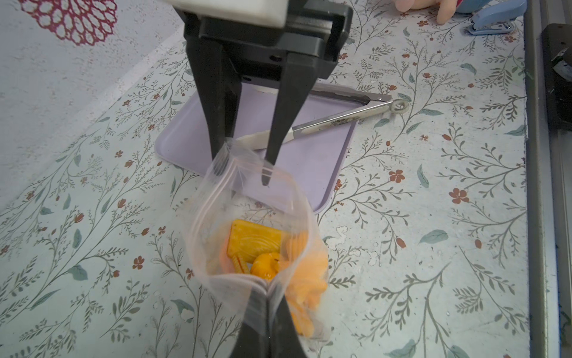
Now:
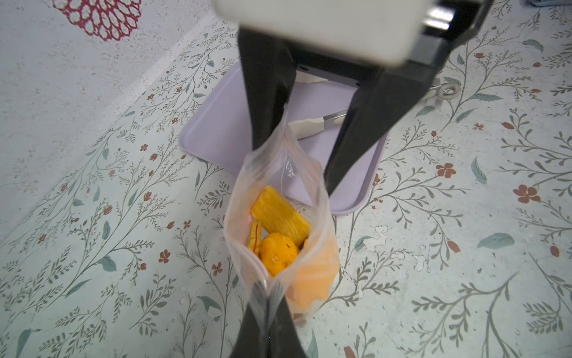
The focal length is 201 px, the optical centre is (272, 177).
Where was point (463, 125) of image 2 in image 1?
[411, 136]
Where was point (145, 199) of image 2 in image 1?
[119, 206]
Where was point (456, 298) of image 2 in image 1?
[401, 287]
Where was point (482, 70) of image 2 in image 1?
[428, 88]
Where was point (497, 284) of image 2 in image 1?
[434, 274]
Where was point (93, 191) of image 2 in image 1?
[63, 199]
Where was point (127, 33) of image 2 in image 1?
[102, 38]
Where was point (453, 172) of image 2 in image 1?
[402, 177]
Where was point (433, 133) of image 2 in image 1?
[388, 143]
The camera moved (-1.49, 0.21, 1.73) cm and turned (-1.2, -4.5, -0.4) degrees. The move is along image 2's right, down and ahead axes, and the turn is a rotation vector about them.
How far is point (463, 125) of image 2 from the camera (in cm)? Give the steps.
In image 1: (411, 136)
Lens distortion: small
With the camera's turn undone = (411, 136) rotated by (1.2, 4.5, 0.4) degrees = (437, 130)
Disparity in x = 437 − 463 = -26 px
Pixels from centre = 437 − 272 = 165 px
Depth = (focal length × move right − pixels from centre × move ahead) / disparity = (201 × (-1.49) − 165 × 1.73) / (-26) = (-299.49 − 285.45) / (-26) = -584.94 / (-26) = 22.5 cm
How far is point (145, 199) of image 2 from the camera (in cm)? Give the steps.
In image 1: (119, 206)
Lens distortion: small
With the camera's turn undone = (119, 206) rotated by (1.2, 4.5, 0.4) degrees = (143, 199)
Disparity in x = 143 − 145 = -2 px, too small to triangulate
Depth by eye ≈ 31.1 cm
